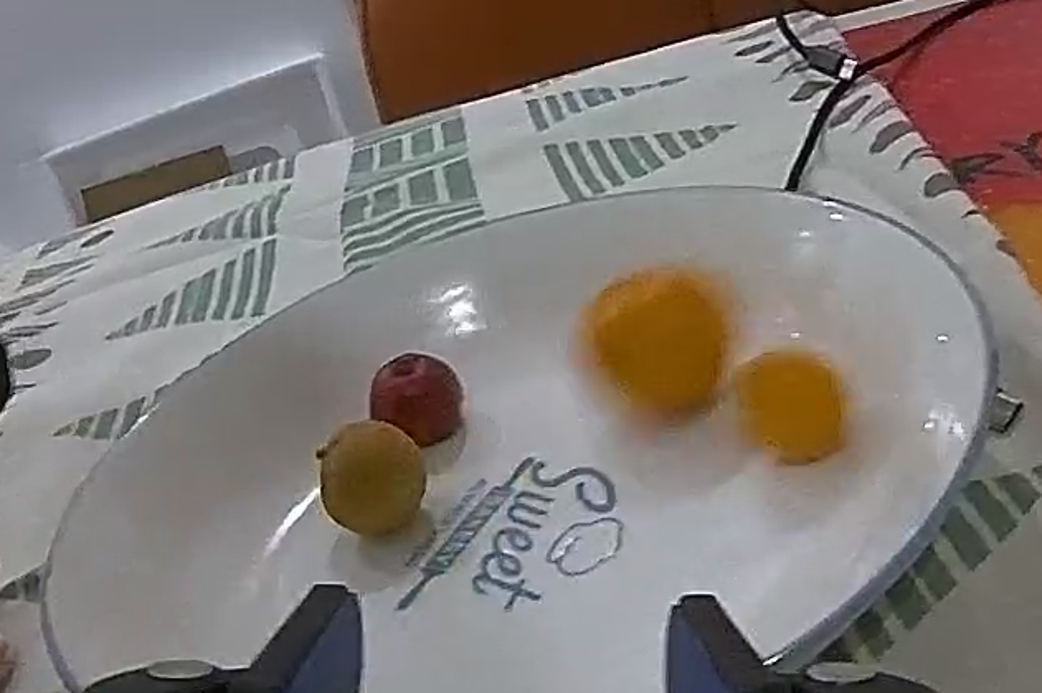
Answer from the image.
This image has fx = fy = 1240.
(1) If a line-scan sensor read this frame column by column starting from the right edge, which would it capture first, the smaller smooth orange fruit at [790, 405] or the dull yellow-green fruit at [374, 480]?
Solution: The smaller smooth orange fruit.
(2) If the picture were gradually cropped from its right side, which of the shiny red fruit at [418, 396] or the smaller smooth orange fruit at [790, 405] would survive longer?
Solution: The shiny red fruit.
